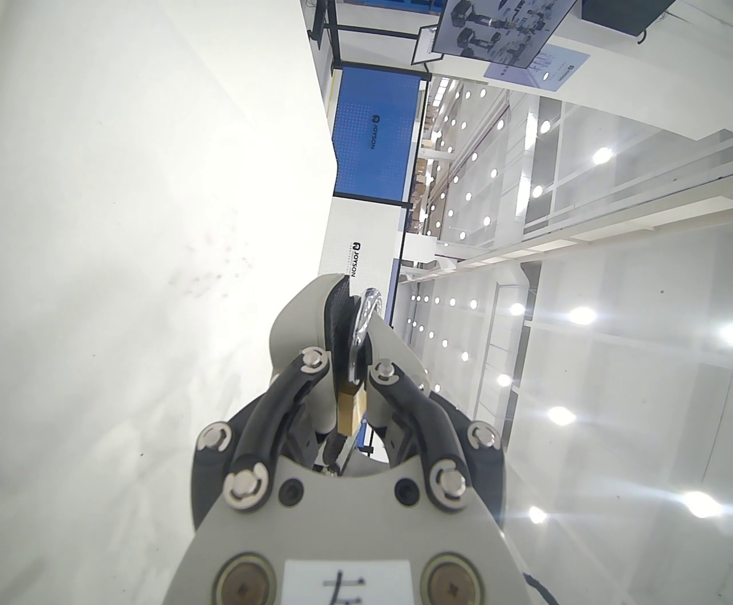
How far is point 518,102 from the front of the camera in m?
5.115

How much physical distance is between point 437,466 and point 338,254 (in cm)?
283.5

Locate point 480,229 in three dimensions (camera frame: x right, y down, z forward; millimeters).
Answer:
(2800, -1650, 6122)

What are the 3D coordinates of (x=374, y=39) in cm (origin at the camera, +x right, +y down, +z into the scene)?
(17.7, -250.4, 247.0)

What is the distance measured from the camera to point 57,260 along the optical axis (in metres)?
0.095

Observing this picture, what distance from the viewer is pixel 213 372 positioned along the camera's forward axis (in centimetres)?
23.9

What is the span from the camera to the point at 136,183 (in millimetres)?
123

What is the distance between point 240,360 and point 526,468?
19.163ft

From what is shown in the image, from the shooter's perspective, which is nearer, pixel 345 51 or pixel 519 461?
pixel 345 51

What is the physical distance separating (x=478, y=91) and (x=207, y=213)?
7478mm

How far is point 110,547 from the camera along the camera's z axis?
14.7 centimetres

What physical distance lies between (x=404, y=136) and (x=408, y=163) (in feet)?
0.904

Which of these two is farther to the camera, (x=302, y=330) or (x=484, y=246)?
(x=484, y=246)

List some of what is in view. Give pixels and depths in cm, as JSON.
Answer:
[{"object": "shackle", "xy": [361, 320], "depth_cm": 11.6}]

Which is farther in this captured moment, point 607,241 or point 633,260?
point 607,241

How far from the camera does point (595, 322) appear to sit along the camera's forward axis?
3884 mm

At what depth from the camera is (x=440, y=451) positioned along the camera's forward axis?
0.215 ft

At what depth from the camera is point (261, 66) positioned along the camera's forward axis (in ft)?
0.694
